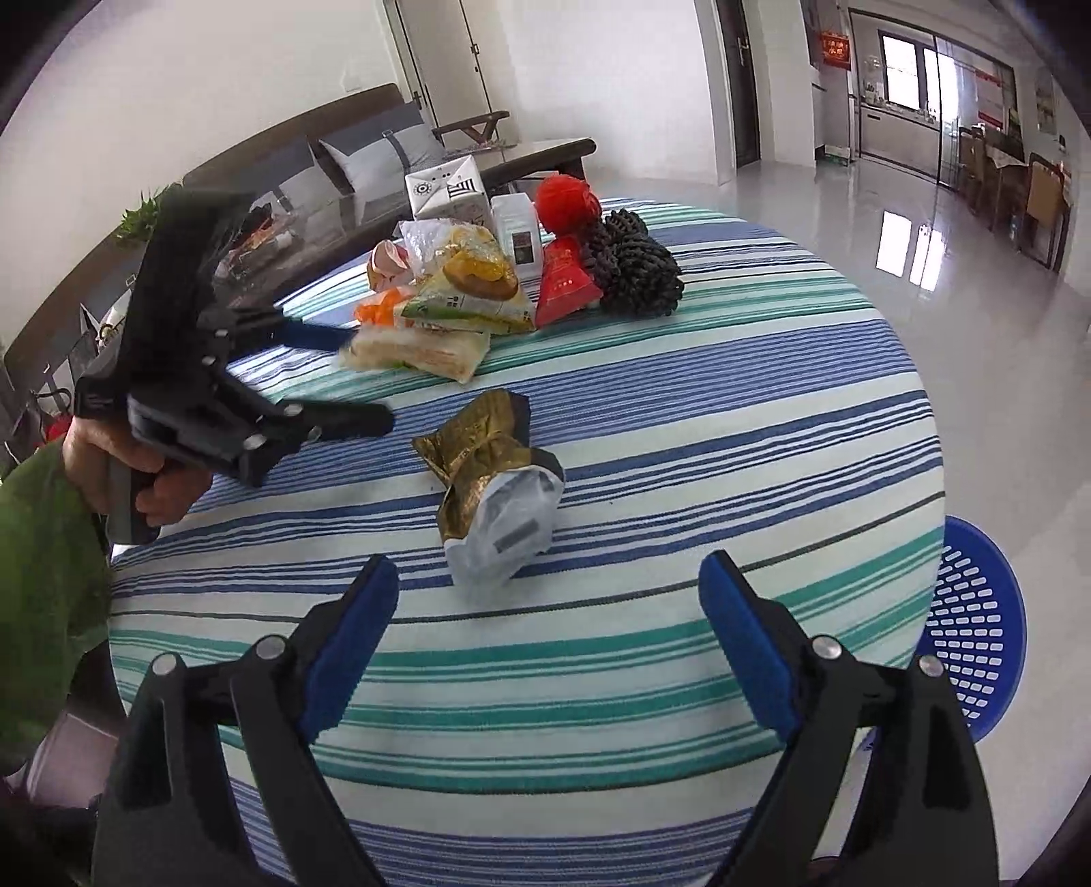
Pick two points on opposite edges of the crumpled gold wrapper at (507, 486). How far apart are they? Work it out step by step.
Physical span ≈ 4.4 cm
Opposite edges: (439, 506), (562, 470)
Span in the image = √((562 - 439)² + (506 - 470)²) = 128 px
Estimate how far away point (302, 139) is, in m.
1.370
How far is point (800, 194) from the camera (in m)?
1.837
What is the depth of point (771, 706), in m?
0.064
